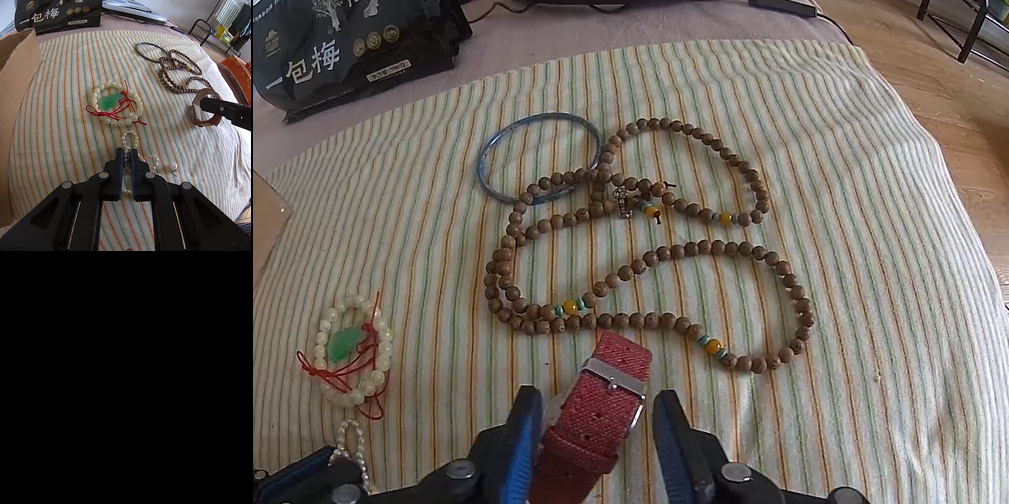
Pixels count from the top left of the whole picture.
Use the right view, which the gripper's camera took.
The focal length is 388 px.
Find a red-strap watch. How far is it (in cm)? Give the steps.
Pixel: (594, 426)
Edge pixels: (561, 411), (621, 445)
Size in pixels = sqrt((621 - 561)^2 + (445 - 411)^2) = 69 px
Physical size: about 1.8 cm
Distance = focal length * physical size / size in pixels = 388 * 1.8 / 69 = 10.1 cm
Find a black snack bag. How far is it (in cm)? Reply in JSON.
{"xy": [345, 28], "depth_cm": 22.5}
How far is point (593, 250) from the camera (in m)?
0.176
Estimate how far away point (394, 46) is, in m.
0.240
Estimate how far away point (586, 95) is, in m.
0.221
